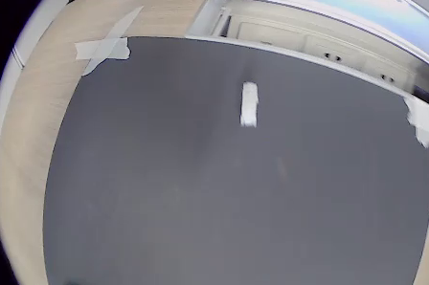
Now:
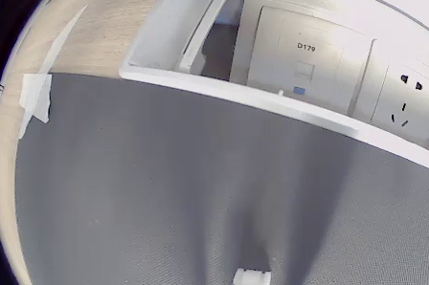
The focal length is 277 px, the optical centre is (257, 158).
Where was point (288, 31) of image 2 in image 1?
[256, 35]
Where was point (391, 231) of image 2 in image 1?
[307, 87]
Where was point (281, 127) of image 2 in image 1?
[255, 52]
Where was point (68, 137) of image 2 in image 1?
[149, 62]
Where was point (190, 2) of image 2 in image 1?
[212, 13]
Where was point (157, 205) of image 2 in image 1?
[206, 78]
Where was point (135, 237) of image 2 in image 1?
[192, 93]
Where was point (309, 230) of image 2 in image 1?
[269, 83]
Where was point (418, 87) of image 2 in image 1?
[339, 60]
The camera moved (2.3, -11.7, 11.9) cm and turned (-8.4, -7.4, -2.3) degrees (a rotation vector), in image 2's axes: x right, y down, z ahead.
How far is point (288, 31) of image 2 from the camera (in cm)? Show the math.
Match in image 1: (256, 35)
Lens distortion: too large to triangulate
Estimated depth ~ 18.5 cm
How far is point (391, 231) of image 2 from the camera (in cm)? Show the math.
Match in image 1: (307, 87)
Lens distortion: too large to triangulate
Estimated depth ~ 8.4 cm
